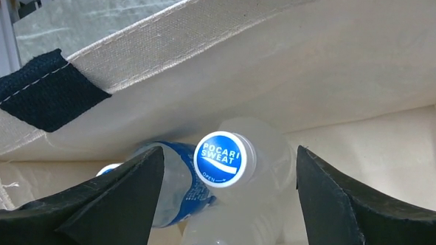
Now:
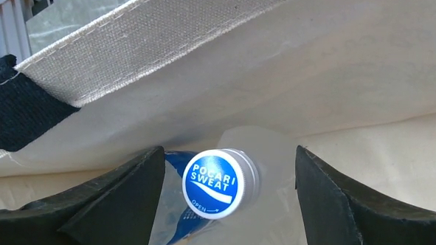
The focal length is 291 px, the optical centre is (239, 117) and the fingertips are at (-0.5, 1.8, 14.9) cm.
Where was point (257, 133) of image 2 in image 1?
[252, 122]
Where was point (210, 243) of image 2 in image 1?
[211, 218]
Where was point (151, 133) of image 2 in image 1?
[161, 121]
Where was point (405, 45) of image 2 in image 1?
[371, 49]
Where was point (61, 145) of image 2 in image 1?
[88, 129]
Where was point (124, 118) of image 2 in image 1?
[144, 105]
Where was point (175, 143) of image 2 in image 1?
[176, 134]
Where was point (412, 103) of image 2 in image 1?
[380, 100]
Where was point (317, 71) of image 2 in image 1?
[302, 69]
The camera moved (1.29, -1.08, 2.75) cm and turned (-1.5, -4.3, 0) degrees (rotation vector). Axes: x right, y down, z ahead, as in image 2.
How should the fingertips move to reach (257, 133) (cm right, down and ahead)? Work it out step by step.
In image 1: (252, 122)
Lens distortion: small
Corrected for the turn = (252, 122) rotated by (1.5, 4.3, 0) degrees = (274, 114)
Disparity in y = 114 - 133 = -19 px
Pixels from centre = 114 - 117 = -3 px
Depth = (focal length × move down - pixels from centre × move ahead) / disparity = (291 × (-1.08) - (-3) × 2.75) / (-19) = (-314.28 - (-8.25)) / (-19) = -306.03 / (-19) = 16.1 cm
Right of the camera = (x - centre x) × depth / focal length = (257 - 239) × 16.1 / 291 = 1.0 cm
Down from the camera = (y - centre y) × depth / focal length = (133 - 117) × 16.1 / 291 = 0.9 cm
From the fingertips = (right, down, depth) - fingertips = (1.0, 0.9, 16.1) - (-0.5, 1.8, 14.9) = (1.5, -0.9, 1.2) cm
Between the fingers? maybe
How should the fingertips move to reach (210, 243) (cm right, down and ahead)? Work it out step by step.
In image 1: (211, 218)
Lens distortion: small
Corrected for the turn = (211, 218) rotated by (1.5, 4.3, 0) degrees = (233, 209)
Disparity in y = 209 - 243 = -34 px
Pixels from centre = 209 - 117 = 92 px
Depth = (focal length × move down - pixels from centre × move ahead) / disparity = (291 × (-1.08) - 92 × 2.75) / (-34) = (-314.28 - 253) / (-34) = -567.28 / (-34) = 16.7 cm
Right of the camera = (x - centre x) × depth / focal length = (210 - 239) × 16.7 / 291 = -1.7 cm
Down from the camera = (y - centre y) × depth / focal length = (243 - 117) × 16.7 / 291 = 7.2 cm
From the fingertips = (right, down, depth) - fingertips = (-1.7, 7.2, 16.7) - (-0.5, 1.8, 14.9) = (-1.2, 5.4, 1.8) cm
Between the fingers? no
